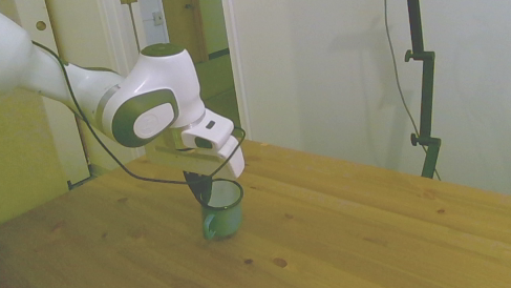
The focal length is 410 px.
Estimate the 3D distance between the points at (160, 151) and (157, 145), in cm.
1.3
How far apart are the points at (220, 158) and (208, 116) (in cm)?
7.7
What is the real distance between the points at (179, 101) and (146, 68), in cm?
7.7
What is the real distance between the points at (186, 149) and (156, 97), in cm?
14.9
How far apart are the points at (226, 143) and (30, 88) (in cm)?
31.3
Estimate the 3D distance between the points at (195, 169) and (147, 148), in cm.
10.5
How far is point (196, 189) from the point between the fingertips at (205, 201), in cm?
4.3
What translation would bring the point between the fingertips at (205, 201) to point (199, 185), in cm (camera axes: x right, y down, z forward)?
-0.5, -4.1, -3.9
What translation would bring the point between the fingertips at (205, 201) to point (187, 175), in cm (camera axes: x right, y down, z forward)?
-2.9, -6.2, -4.1
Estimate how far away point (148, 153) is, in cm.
80.1
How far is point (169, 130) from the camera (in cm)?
70.0
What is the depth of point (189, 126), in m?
0.699
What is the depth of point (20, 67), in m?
0.476
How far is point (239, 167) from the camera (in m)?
0.740
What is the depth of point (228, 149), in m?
0.713
